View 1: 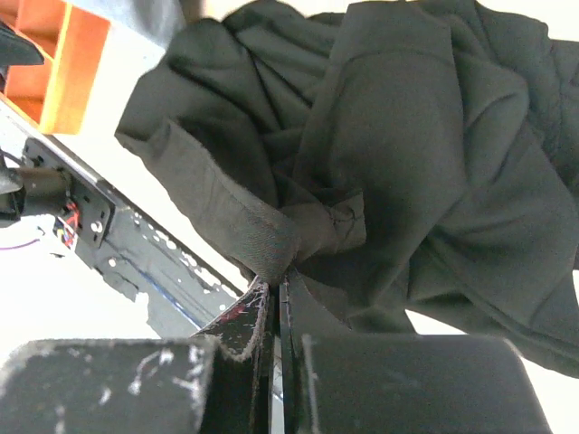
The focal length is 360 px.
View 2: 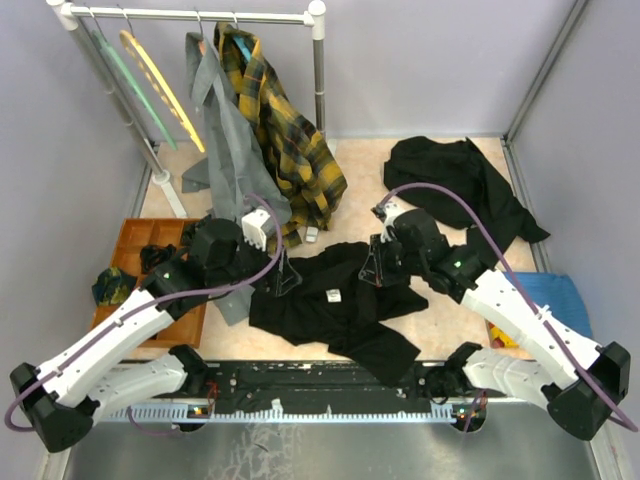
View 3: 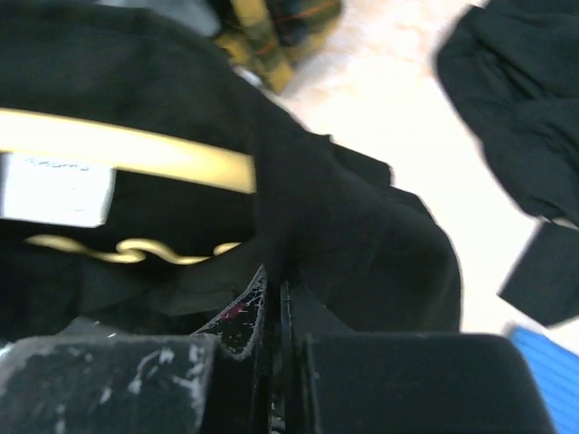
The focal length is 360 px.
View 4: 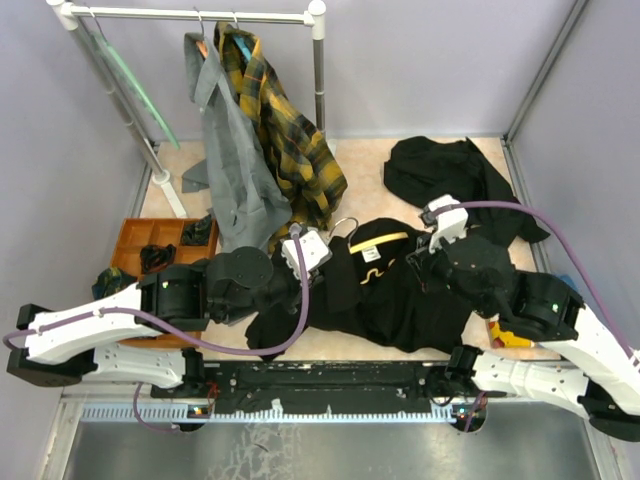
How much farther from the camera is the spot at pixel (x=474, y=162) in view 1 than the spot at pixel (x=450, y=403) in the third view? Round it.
0.19 meters.

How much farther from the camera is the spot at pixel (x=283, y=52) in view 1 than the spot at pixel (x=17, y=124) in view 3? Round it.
0.18 meters.

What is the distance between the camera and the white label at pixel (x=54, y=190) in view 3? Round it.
0.11 meters.

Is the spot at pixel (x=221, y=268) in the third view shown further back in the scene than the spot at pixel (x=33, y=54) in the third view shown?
Yep.

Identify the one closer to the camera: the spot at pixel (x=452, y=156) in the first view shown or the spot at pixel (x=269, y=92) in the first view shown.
The spot at pixel (x=452, y=156) in the first view shown.

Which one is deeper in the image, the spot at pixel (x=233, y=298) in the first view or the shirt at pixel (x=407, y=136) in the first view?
The spot at pixel (x=233, y=298) in the first view.

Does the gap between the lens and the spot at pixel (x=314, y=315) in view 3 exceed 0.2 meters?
Nope.

